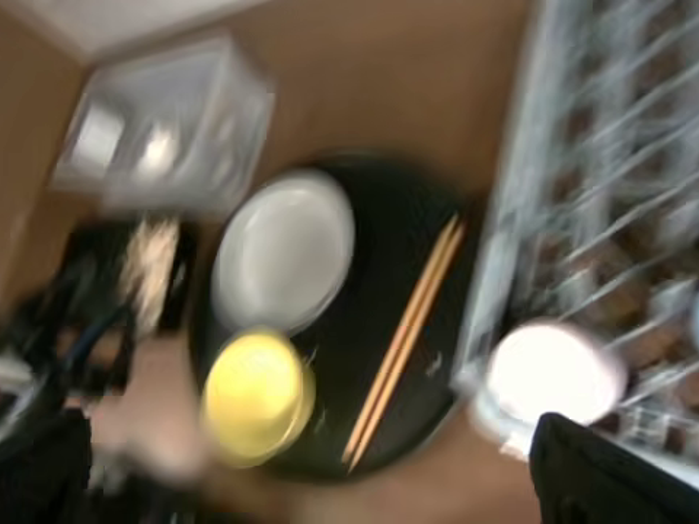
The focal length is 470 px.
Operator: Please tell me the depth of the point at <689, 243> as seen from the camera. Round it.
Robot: 37 cm
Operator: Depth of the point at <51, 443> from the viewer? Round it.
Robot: 8 cm
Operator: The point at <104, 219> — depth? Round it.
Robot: 76 cm
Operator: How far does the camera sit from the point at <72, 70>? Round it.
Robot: 96 cm
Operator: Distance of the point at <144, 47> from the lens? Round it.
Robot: 89 cm
